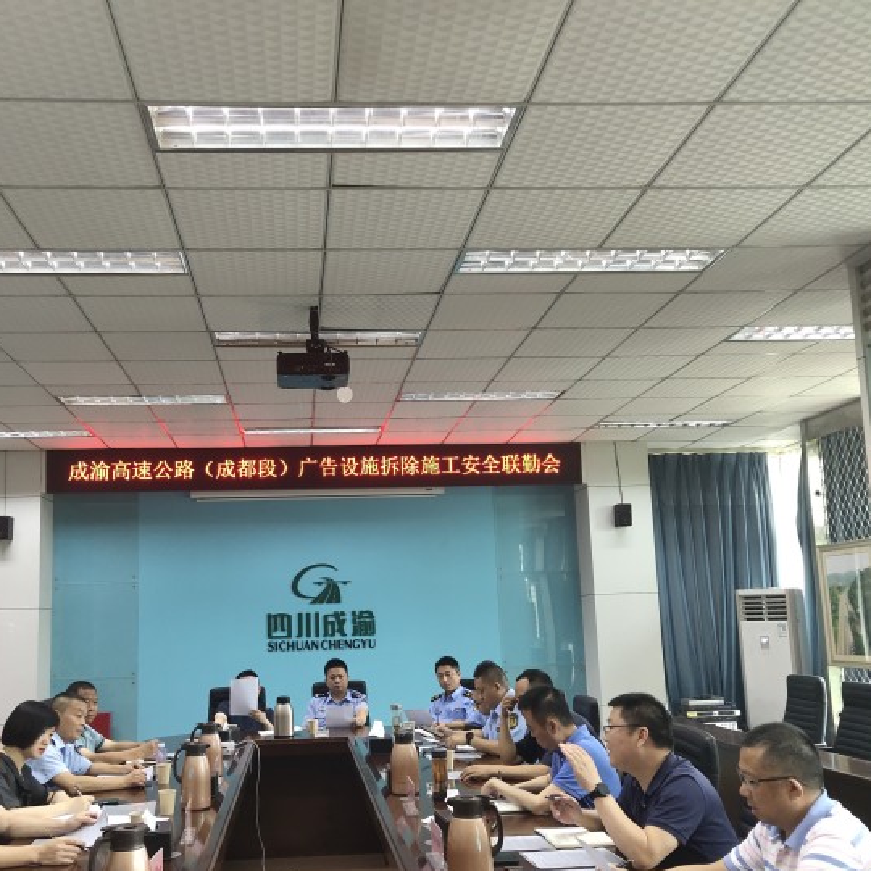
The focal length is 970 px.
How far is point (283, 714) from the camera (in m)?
6.447
